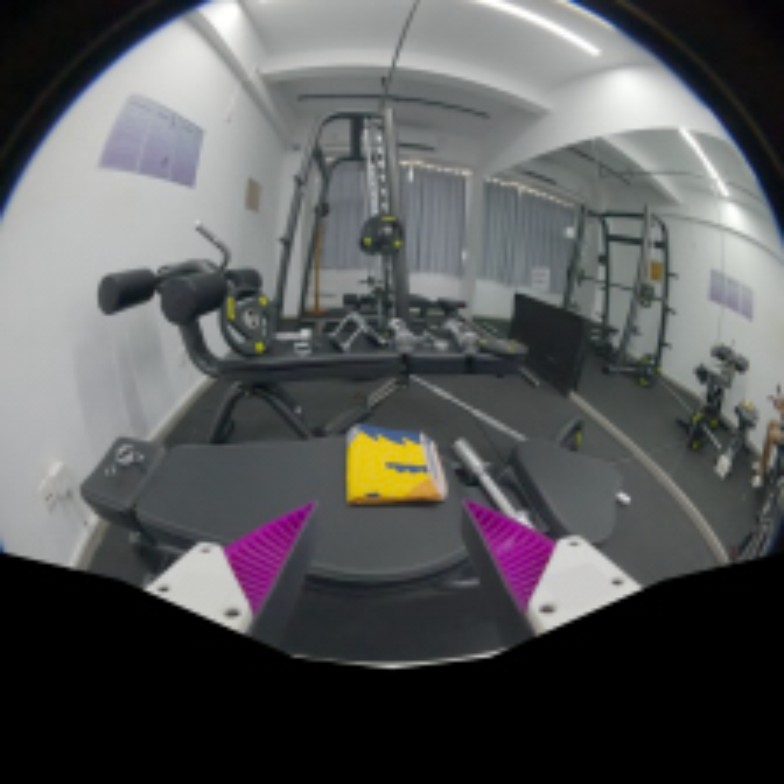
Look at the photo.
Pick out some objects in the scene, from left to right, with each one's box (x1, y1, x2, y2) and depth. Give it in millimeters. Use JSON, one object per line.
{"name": "black weight bench", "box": [80, 438, 620, 588], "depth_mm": 472}
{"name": "gray curtain", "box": [322, 164, 466, 276], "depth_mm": 4199}
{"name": "yellow folded towel", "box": [346, 424, 448, 504], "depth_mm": 587}
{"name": "gray curtain", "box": [480, 182, 578, 294], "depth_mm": 4578}
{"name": "black flat panel", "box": [508, 294, 588, 396], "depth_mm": 2510}
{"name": "wall poster", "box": [532, 266, 550, 290], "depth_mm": 2676}

